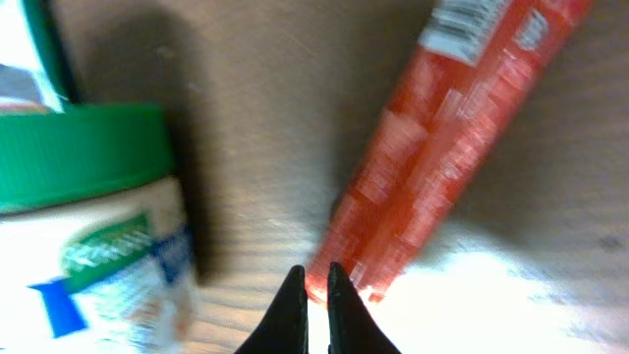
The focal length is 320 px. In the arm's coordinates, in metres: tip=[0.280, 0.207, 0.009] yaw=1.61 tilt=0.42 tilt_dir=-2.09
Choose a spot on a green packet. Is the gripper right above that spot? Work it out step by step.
Green packet: at (37, 87)
Where the gripper would land: (320, 279)
Gap right in the picture: about -0.127 m
Gap up in the picture: about 0.062 m
Picture right, in the arm's axes = (cos(yaw), sin(yaw)) = (cos(1.61), sin(1.61)) = (-0.039, 0.999)
Picture up, in the arm's axes = (-sin(yaw), cos(yaw)) = (-0.999, -0.039)
Move = gap right * picture right + gap up * picture up = -0.127 * (-0.039, 0.999) + 0.062 * (-0.999, -0.039) = (-0.057, -0.129) m
New position = tip + move = (0.280, 0.207) + (-0.057, -0.129) = (0.223, 0.078) m
Length of the move = sqrt((-0.057)^2 + (-0.129)^2) = 0.141 m
Lined up (within 0.02 m)? 0.141 >= 0.02, so no
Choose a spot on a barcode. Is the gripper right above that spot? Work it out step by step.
Barcode: at (457, 33)
Where the gripper would land: (320, 279)
Gap right in the picture: about 0.034 m
Gap up in the picture: about 0.071 m
Picture right, in the arm's axes = (cos(yaw), sin(yaw)) = (cos(1.61), sin(1.61)) = (-0.039, 0.999)
Picture up, in the arm's axes = (-sin(yaw), cos(yaw)) = (-0.999, -0.039)
Move = gap right * picture right + gap up * picture up = 0.034 * (-0.039, 0.999) + 0.071 * (-0.999, -0.039) = (-0.072, 0.031) m
New position = tip + move = (0.280, 0.207) + (-0.072, 0.031) = (0.208, 0.238) m
Length of the move = sqrt((-0.072)^2 + 0.031^2) = 0.078 m
Lined up (within 0.02 m)? 0.078 >= 0.02, so no
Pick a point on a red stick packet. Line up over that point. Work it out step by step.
Red stick packet: at (489, 39)
Where the gripper would land: (320, 279)
Gap right in the picture: about 0.041 m
Gap up in the picture: about 0.069 m
Picture right, in the arm's axes = (cos(yaw), sin(yaw)) = (cos(1.61), sin(1.61)) = (-0.039, 0.999)
Picture up, in the arm's axes = (-sin(yaw), cos(yaw)) = (-0.999, -0.039)
Move = gap right * picture right + gap up * picture up = 0.041 * (-0.039, 0.999) + 0.069 * (-0.999, -0.039) = (-0.071, 0.038) m
New position = tip + move = (0.280, 0.207) + (-0.071, 0.038) = (0.209, 0.245) m
Length of the move = sqrt((-0.071)^2 + 0.038^2) = 0.081 m
Lined up before the move (within 0.02 m)? 0.081 >= 0.02, so no
